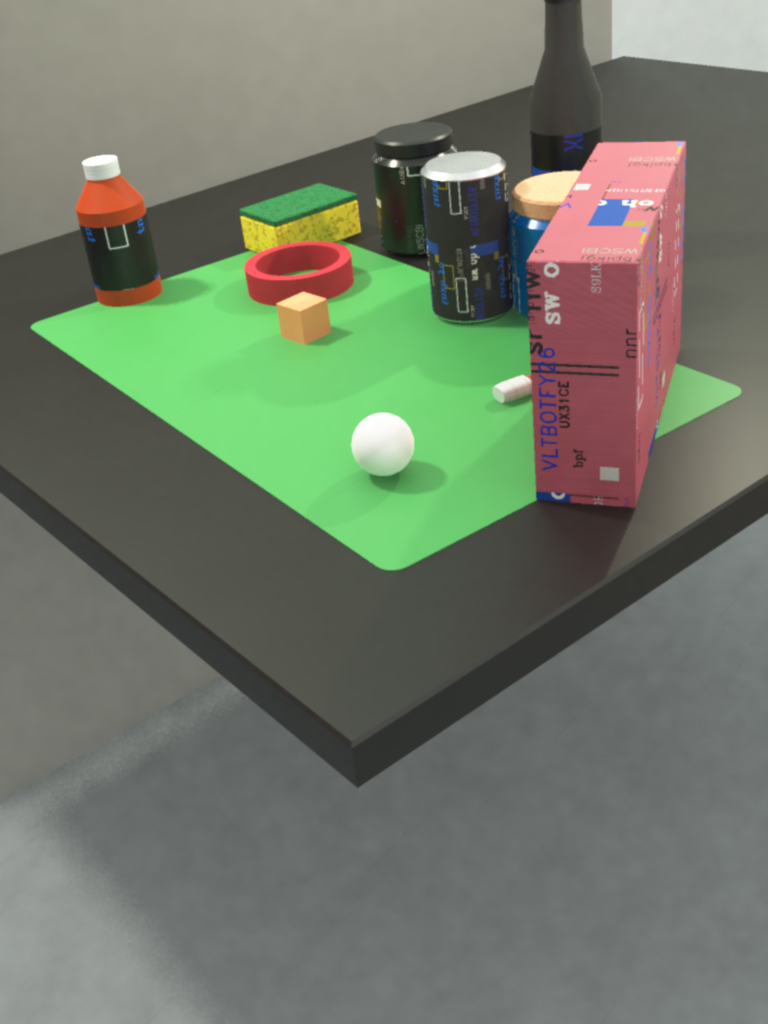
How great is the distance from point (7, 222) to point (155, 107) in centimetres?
21.3

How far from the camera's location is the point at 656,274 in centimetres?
69.8

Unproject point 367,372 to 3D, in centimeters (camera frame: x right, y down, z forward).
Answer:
(-1.2, -10.5, 89.4)

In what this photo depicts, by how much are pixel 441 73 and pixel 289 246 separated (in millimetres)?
601

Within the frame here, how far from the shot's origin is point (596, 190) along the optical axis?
724 millimetres

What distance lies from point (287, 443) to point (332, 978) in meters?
0.69

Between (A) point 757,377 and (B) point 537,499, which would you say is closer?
(B) point 537,499

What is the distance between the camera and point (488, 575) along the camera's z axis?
25.81 inches

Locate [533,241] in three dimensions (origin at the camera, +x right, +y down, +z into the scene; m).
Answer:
(0.113, -0.205, 0.899)

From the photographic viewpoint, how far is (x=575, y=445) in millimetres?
686

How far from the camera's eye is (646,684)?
5.174 ft

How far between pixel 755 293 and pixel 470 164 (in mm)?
251

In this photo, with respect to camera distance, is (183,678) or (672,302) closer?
(672,302)

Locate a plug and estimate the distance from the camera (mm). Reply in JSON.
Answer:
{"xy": [513, 389], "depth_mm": 822}

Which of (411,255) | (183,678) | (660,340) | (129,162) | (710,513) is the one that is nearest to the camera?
(710,513)

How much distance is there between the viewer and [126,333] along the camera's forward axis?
1.01 meters

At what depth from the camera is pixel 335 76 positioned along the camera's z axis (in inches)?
57.26

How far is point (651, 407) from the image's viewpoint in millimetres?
731

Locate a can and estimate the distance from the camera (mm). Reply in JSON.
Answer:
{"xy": [468, 236], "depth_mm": 907}
